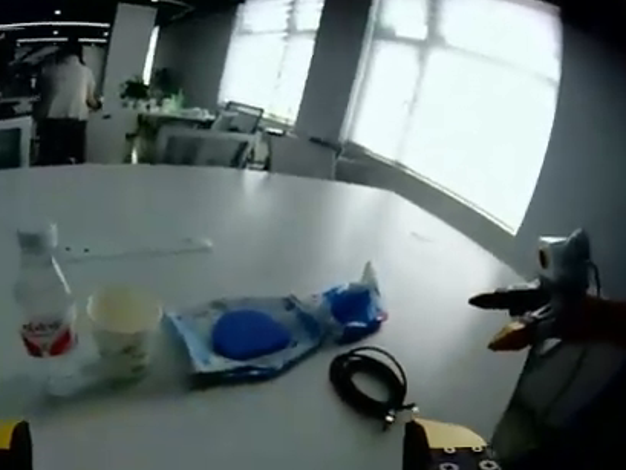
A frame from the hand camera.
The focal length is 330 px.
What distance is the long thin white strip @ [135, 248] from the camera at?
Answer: 0.488 meters
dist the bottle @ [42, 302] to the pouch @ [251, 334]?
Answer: 0.252 meters
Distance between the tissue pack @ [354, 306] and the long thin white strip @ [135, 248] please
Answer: 0.376 meters
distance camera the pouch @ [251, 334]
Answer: 0.383 meters
